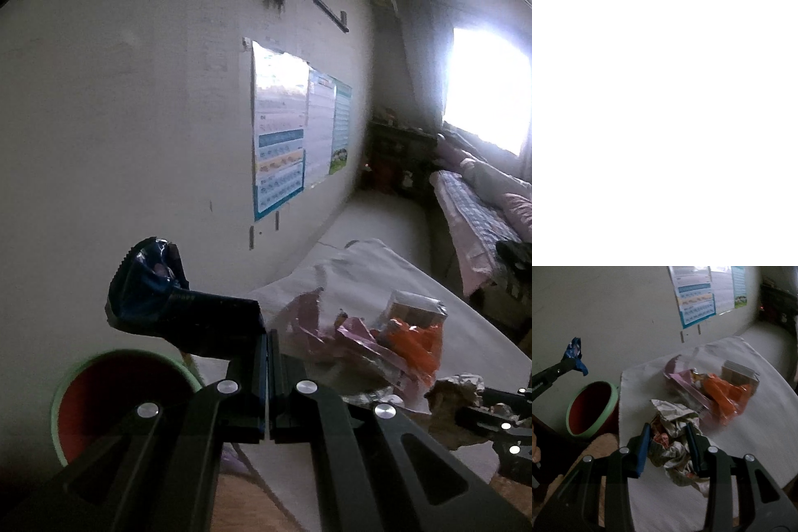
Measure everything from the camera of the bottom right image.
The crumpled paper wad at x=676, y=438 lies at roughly 11.3 cm from the camera.
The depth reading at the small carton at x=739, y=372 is 26.7 cm.
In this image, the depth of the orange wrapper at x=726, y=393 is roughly 24.4 cm.
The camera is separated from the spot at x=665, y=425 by 11.4 cm.
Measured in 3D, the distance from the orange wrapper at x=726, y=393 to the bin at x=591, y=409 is 51.7 cm.
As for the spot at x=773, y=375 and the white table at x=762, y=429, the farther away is the spot at x=773, y=375.
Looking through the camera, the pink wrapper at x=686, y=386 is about 26.3 cm away.
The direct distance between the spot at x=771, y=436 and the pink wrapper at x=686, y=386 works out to 23.6 cm.
